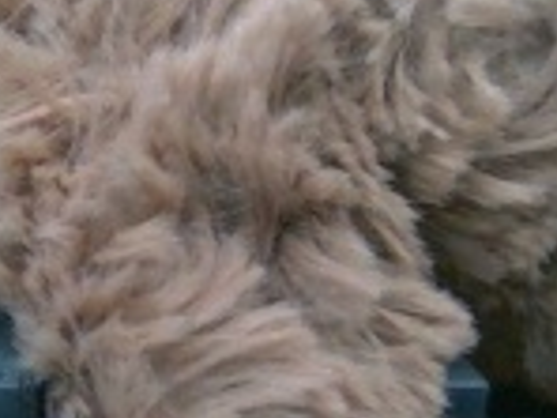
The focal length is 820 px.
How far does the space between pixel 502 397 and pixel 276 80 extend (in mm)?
39

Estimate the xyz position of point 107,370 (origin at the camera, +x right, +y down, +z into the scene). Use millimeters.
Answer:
(-15, 14, 71)

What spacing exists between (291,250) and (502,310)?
22 mm

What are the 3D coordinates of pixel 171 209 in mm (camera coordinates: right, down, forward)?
(-10, 0, 76)

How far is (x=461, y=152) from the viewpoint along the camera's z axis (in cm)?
7.9

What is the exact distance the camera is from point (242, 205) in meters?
0.077

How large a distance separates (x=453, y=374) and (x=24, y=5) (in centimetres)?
5.6

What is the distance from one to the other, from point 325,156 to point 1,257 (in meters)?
0.033

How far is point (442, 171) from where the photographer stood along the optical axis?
79 mm

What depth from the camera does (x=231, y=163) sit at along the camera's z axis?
0.077 m

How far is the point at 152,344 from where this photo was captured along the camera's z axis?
0.235 ft

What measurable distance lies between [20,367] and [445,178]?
0.043 metres

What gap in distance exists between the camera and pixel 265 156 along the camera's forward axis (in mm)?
77

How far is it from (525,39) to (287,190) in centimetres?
2.5

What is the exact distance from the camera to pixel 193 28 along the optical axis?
0.265ft

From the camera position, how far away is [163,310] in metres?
0.073

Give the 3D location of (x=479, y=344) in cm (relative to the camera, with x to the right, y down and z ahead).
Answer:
(1.9, 1.4, 8.7)

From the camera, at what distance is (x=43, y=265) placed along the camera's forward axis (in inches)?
2.97
